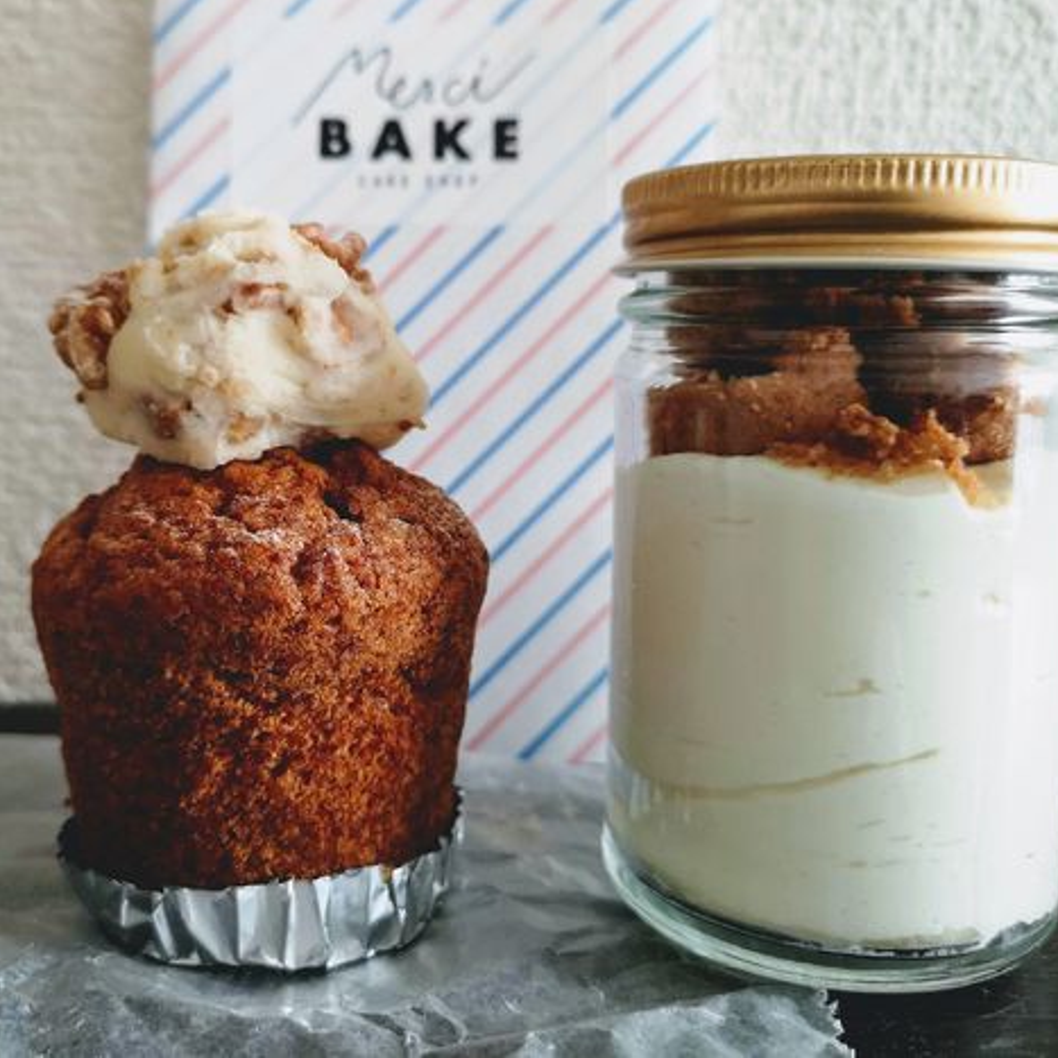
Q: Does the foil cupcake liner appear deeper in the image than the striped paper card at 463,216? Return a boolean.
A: False
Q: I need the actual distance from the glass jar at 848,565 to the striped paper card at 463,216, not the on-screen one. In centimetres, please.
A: Roughly 12.1 cm
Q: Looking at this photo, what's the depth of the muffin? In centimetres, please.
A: Roughly 24.4 cm
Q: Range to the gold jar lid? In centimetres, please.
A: Roughly 22.7 cm
